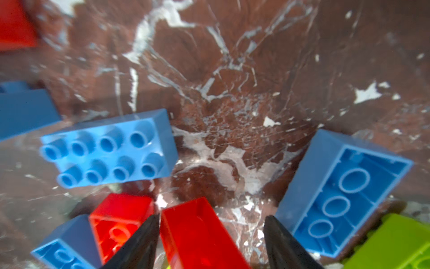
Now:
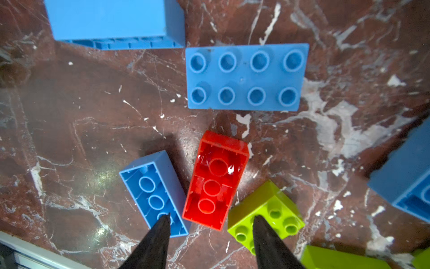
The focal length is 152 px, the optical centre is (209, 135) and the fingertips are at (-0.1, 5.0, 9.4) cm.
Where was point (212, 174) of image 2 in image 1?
[116, 241]
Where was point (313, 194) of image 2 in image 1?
[235, 228]
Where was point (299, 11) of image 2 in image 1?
[155, 72]
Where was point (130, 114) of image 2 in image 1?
[38, 186]
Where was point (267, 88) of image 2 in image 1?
[127, 164]
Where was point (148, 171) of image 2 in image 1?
[59, 245]
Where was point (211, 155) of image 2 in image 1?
[108, 225]
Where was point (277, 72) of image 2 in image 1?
[129, 151]
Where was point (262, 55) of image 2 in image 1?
[109, 137]
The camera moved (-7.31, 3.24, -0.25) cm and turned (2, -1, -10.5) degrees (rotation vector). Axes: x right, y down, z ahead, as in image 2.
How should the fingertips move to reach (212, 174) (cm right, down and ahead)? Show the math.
Match in image 1: (116, 241)
Lens distortion: small
Without the rotation = (116, 241) rotated by (-2, 1, 10.5) degrees = (99, 229)
Parallax in x = 99 - 212 = -113 px
Pixels from centre = 99 - 209 = -110 px
Depth = (focal length * move right - pixels from centre * move ahead) / parallax = (152 * (-7.31) - (-110) * (-0.25)) / (-113) = (-1111.12 - 27.5) / (-113) = -1138.62 / (-113) = 10.1 cm
Right of the camera: about 0.2 cm
Down from the camera: about 2.4 cm
Offset = (right, down, depth) - fingertips = (0.2, 2.4, 10.1) - (-0.1, 5.0, 9.4) = (0.3, -2.6, 0.7) cm
Between the fingers? no
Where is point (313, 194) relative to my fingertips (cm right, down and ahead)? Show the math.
Match in image 1: (235, 228)
Lens distortion: small
Without the rotation = (235, 228) rotated by (-2, 1, 10.5) degrees = (220, 239)
Parallax in x = 220 - 313 = -93 px
Pixels from centre = 220 - 209 = 11 px
Depth = (focal length * move right - pixels from centre * move ahead) / parallax = (152 * (-7.31) - 11 * (-0.25)) / (-93) = (-1111.12 - (-2.75)) / (-93) = -1108.37 / (-93) = 11.9 cm
Right of the camera: about 8.2 cm
Down from the camera: about 4.4 cm
Offset = (right, down, depth) - fingertips = (8.2, 4.4, 11.9) - (-0.1, 5.0, 9.4) = (8.3, -0.6, 2.5) cm
Between the fingers? no
